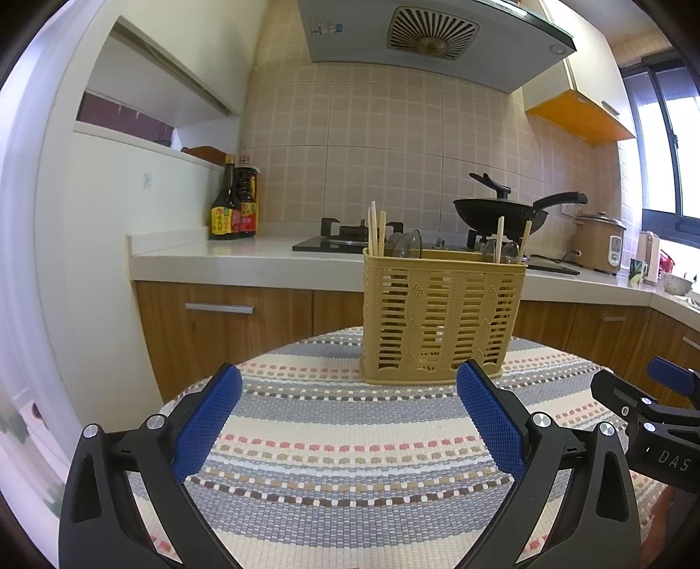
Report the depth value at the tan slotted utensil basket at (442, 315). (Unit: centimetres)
26.7 cm
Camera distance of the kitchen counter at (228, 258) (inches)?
16.4 in
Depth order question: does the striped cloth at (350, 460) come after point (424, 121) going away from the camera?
No
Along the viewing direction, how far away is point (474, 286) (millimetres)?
257 mm
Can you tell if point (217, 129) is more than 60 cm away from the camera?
Yes
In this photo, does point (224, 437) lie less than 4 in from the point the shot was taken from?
No
